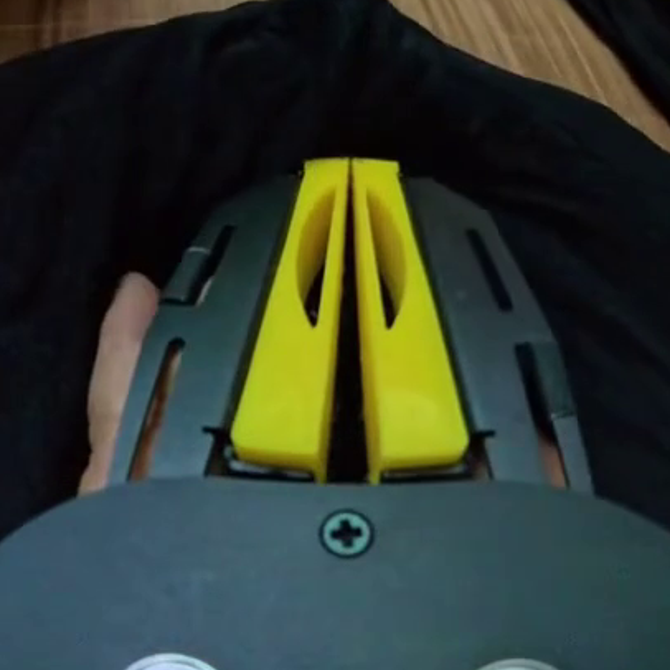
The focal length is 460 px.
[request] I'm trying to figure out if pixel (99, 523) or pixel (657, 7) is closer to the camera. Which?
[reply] Pixel (99, 523)
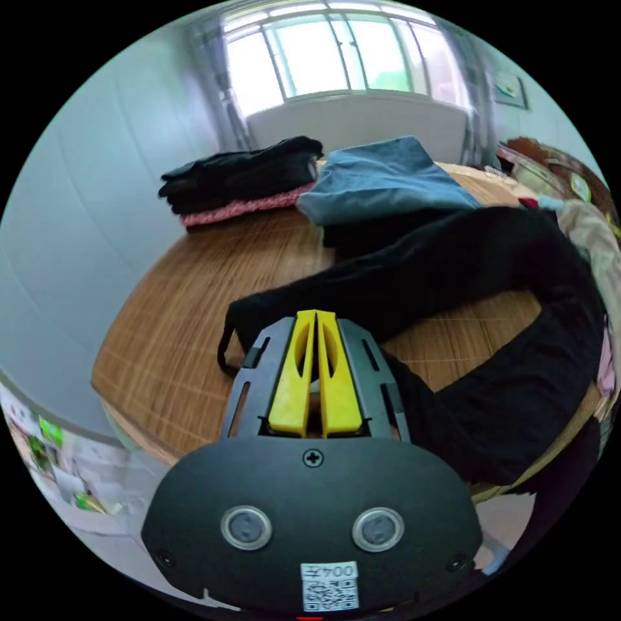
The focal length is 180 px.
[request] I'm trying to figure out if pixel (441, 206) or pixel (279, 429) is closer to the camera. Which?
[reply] Pixel (279, 429)
